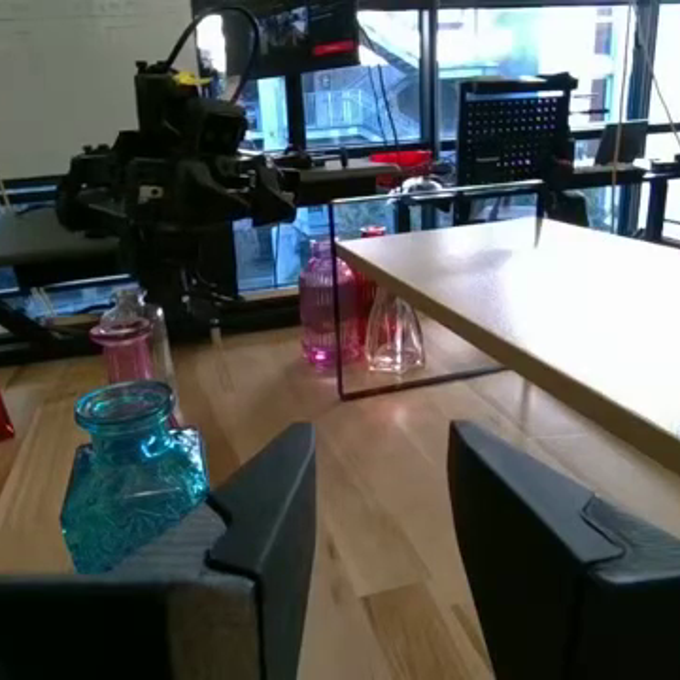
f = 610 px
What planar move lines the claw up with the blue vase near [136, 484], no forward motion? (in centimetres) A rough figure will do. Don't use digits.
ten centimetres left, then ten centimetres down
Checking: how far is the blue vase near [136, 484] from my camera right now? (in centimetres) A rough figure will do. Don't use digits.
twenty-seven centimetres
